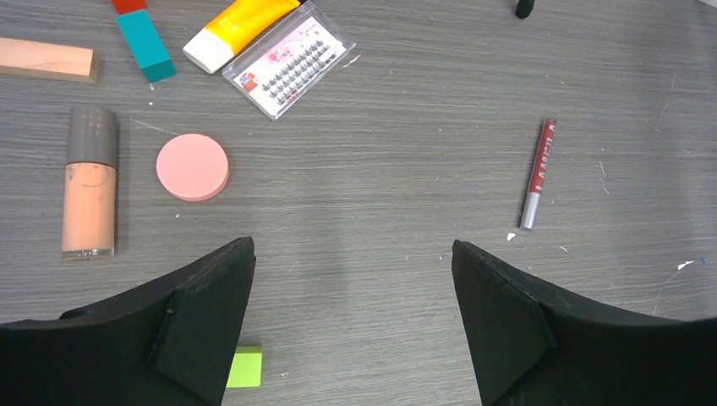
Input: After a horizontal mirror of the image, is the yellow tube at (241, 21) found to the left or right of the grey cap at (92, 135)?
[1] left [2] right
Output: 1
Input: Would a hand coming straight in from the left edge of the frame pass the pink round compact at (193, 167)'s horizontal position before reaching the red pencil at (538, 173)'s?
[1] no [2] yes
Output: 2
Input: Seen from the camera, does reaching the red pencil at (538, 173) from its right put the hand between the grey cap at (92, 135) and the red pencil at (538, 173)?
[1] no [2] yes
Output: 1
Input: Someone who gets it right says the pink round compact at (193, 167) is on which side of the gripper in the camera view, right or left?
[1] right [2] left
Output: 2
